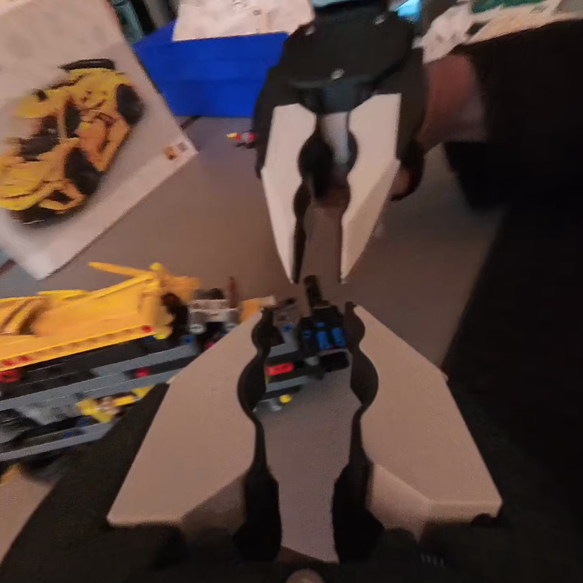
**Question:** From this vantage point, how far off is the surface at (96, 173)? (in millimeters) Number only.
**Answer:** 459

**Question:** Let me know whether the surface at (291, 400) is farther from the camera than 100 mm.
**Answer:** Yes.

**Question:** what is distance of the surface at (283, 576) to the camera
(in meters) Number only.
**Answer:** 0.046

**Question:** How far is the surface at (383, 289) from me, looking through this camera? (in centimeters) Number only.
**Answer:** 29.6

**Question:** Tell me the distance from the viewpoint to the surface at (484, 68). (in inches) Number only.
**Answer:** 10.3

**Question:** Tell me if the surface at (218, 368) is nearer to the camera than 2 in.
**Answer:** No.

